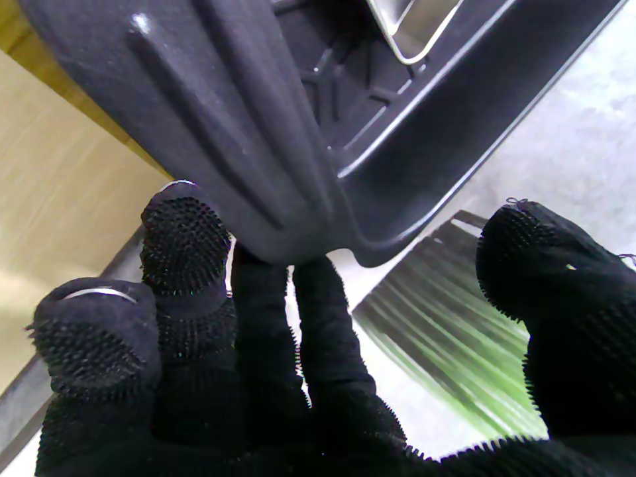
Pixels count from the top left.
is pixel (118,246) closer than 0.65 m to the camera yes
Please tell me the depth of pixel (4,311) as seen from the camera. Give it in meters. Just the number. 0.286
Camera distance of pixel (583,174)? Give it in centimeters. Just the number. 19.6
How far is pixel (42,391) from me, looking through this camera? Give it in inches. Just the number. 12.5
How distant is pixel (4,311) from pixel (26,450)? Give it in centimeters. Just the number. 11.8
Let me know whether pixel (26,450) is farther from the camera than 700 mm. no
